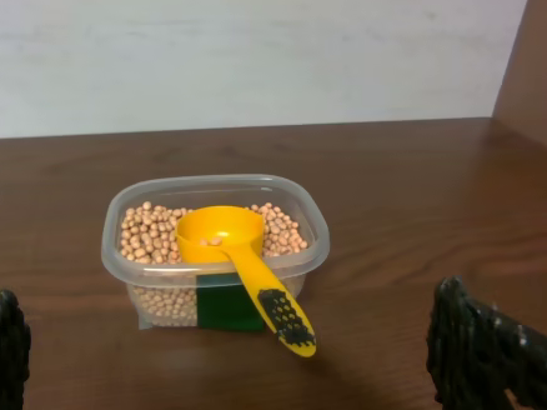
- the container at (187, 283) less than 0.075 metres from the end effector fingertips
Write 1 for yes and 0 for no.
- 0
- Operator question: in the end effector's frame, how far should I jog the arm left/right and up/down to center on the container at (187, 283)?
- 0.020 metres to the left, 0.087 metres down
